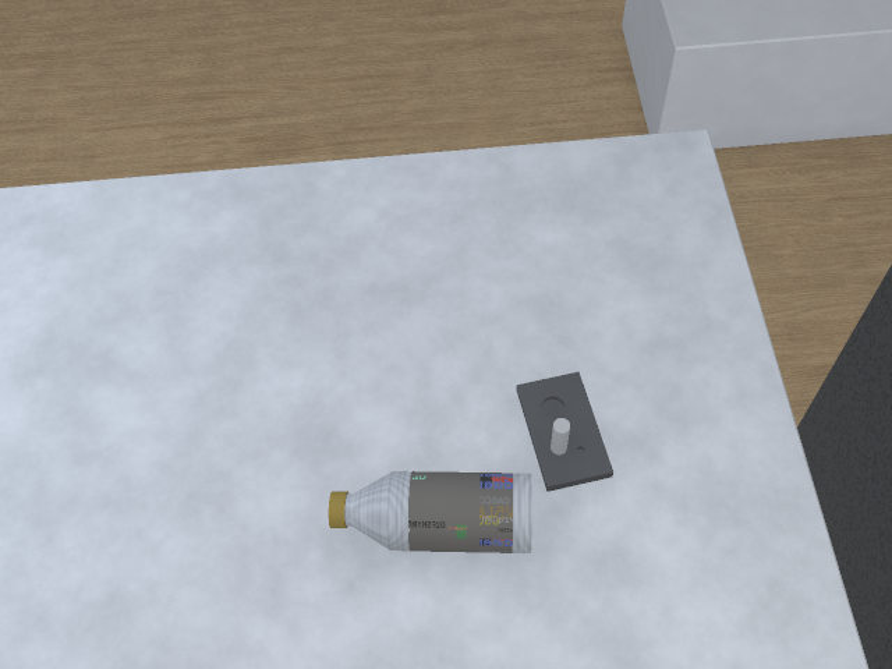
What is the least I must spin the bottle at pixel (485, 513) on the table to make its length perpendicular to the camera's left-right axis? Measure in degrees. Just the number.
85
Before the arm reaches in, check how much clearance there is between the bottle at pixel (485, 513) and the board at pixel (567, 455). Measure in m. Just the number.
0.017
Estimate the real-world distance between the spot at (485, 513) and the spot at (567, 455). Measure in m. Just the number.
0.114
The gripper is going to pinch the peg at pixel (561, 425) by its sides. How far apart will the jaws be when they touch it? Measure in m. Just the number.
0.014
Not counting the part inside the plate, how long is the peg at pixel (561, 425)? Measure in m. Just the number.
0.042
